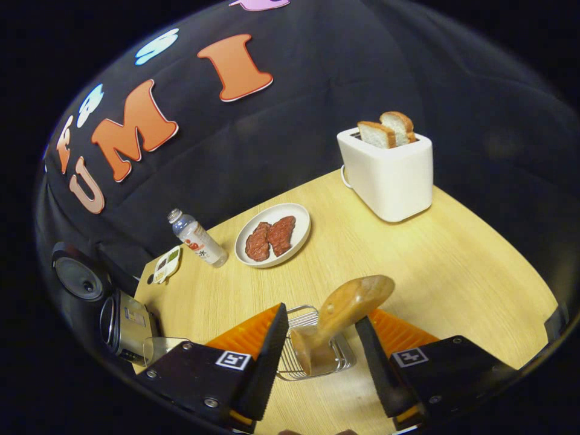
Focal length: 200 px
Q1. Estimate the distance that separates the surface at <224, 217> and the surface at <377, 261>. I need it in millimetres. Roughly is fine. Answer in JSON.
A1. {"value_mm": 566}

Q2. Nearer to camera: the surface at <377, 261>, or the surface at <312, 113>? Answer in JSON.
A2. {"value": "surface at <377, 261>"}

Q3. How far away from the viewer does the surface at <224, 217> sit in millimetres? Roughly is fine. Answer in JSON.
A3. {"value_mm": 689}

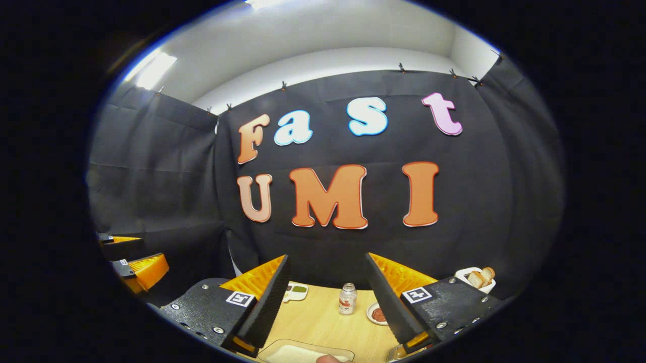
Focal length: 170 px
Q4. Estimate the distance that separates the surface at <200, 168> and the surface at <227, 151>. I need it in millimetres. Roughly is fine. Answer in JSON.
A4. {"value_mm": 253}

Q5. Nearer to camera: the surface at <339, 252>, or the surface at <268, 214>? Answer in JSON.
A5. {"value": "surface at <339, 252>"}

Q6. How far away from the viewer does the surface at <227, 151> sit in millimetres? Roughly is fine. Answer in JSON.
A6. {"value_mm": 892}

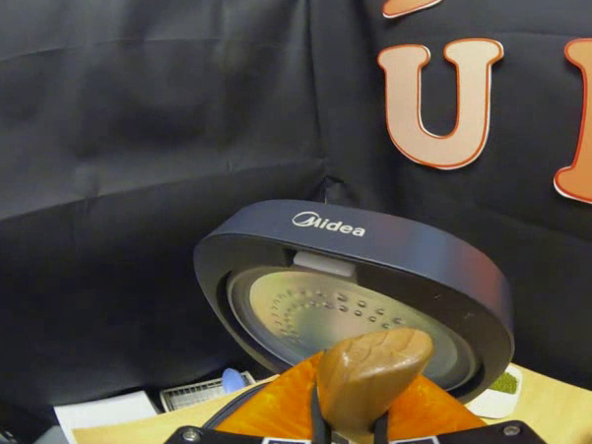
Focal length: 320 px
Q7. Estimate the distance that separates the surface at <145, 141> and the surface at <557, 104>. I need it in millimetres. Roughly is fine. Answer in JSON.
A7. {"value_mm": 926}

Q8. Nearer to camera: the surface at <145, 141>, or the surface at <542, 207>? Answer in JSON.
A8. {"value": "surface at <542, 207>"}

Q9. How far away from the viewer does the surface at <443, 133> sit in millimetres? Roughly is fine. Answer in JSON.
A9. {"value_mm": 516}

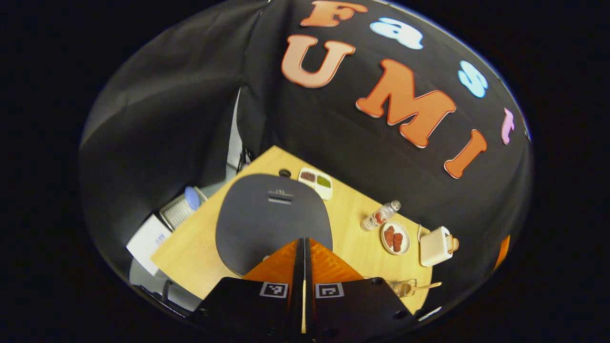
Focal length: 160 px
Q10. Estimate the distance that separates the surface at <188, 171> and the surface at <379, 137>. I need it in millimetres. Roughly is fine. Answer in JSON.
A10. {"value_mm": 1144}

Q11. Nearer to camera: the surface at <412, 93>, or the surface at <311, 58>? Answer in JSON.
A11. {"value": "surface at <412, 93>"}

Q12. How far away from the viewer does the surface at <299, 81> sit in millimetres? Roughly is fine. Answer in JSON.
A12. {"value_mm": 590}

